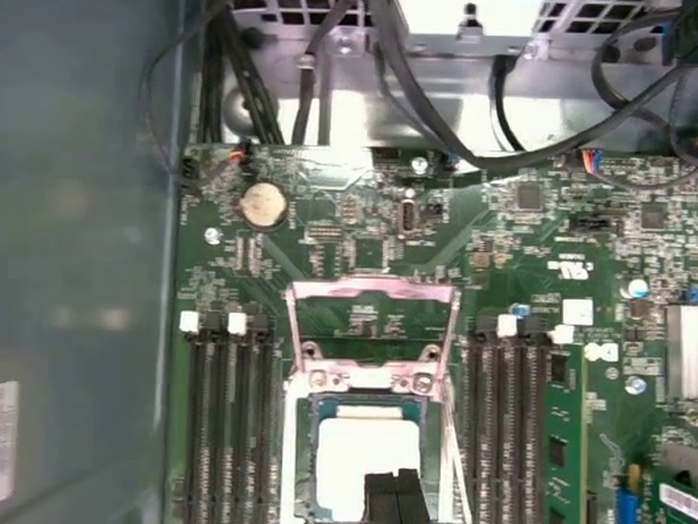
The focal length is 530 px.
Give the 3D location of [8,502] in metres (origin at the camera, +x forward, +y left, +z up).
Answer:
(0.133, 0.087, -0.062)

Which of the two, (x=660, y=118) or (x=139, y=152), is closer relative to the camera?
(x=139, y=152)

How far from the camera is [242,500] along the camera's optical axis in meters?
0.23

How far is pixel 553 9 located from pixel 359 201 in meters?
0.12

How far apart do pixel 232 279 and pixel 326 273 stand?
4.3 cm

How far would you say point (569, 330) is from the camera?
0.702 ft

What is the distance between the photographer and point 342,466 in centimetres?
22.2

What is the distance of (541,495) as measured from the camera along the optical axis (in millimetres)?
221

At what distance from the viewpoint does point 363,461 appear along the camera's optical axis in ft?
0.73

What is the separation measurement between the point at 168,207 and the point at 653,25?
237 mm

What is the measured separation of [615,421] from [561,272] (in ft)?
0.23

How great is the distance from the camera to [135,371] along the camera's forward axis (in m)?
0.21

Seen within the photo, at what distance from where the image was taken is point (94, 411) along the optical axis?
175 mm

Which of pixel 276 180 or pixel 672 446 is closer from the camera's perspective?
pixel 672 446

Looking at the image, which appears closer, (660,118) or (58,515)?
(58,515)

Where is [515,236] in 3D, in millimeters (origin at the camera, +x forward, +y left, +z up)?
(241, -77, 12)

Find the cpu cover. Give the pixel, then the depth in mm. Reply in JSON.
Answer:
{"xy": [370, 287], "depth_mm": 230}

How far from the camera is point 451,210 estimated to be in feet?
0.80
